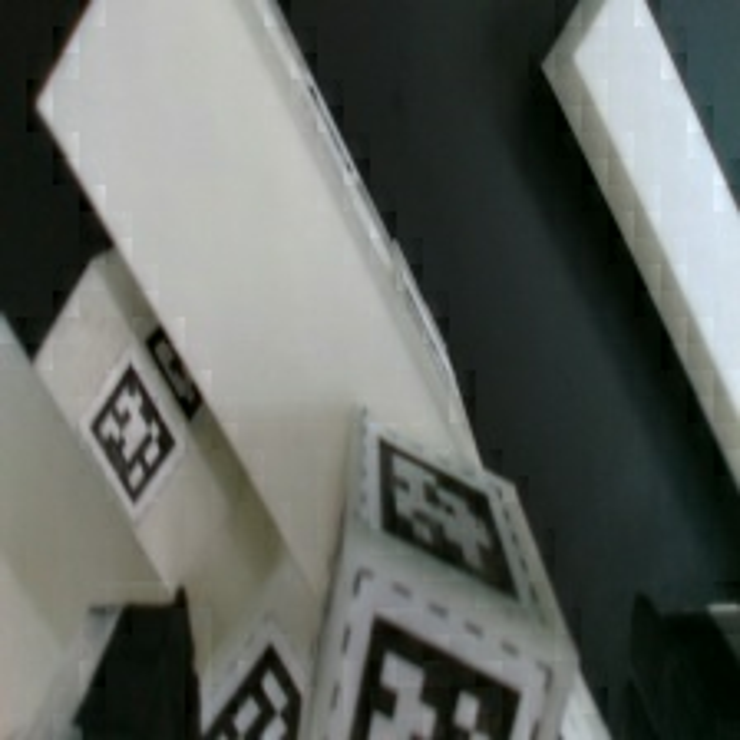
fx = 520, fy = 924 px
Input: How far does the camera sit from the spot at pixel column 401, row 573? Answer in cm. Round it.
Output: 7
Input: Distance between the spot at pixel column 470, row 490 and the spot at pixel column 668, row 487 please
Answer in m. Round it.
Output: 0.15
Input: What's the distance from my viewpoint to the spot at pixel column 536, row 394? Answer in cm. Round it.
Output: 20
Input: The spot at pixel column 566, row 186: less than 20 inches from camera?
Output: yes
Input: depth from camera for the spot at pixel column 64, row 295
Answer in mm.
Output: 191
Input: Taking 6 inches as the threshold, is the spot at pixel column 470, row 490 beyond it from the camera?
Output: no
